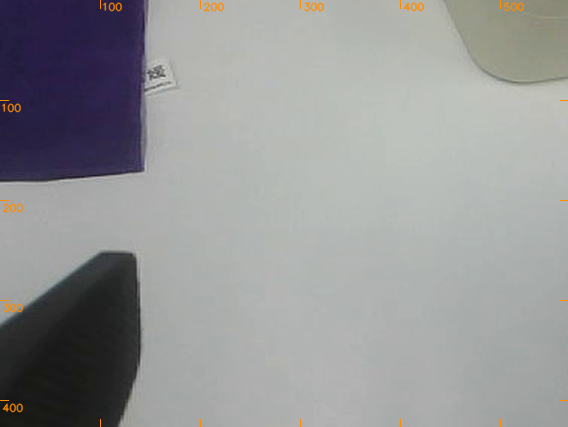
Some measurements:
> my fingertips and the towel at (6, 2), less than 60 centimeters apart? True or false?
True.
